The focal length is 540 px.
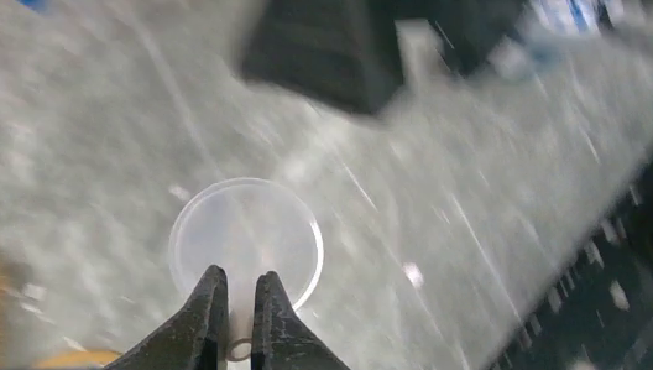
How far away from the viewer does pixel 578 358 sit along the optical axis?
0.35 meters

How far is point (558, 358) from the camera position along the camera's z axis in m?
0.35

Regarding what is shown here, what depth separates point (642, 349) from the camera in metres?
0.36

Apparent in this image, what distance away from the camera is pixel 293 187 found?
0.35 metres

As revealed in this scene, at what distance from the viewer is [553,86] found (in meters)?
0.38

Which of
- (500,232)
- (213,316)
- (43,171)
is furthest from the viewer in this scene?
(500,232)

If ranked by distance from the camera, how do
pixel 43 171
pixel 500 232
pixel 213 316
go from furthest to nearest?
pixel 500 232
pixel 43 171
pixel 213 316

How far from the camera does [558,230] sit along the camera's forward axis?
0.37 metres

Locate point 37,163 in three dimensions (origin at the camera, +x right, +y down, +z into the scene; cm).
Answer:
(-18.8, -1.4, 32.9)

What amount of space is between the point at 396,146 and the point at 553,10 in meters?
0.12

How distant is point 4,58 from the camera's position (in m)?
0.33

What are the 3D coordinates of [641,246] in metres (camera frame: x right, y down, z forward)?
(0.204, 0.041, 0.368)

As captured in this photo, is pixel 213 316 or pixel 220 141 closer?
pixel 213 316

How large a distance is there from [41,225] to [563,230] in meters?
0.34

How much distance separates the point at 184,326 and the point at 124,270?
0.26m

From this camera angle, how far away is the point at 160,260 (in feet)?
1.09

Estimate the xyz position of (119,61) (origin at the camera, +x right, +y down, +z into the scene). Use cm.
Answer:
(-13.7, -8.2, 34.4)

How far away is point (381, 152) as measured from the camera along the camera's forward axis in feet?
1.17

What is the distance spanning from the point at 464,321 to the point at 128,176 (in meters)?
0.24

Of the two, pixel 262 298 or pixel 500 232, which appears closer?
pixel 262 298

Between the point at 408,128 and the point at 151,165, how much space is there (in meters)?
0.17

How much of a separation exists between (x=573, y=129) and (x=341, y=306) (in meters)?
0.19
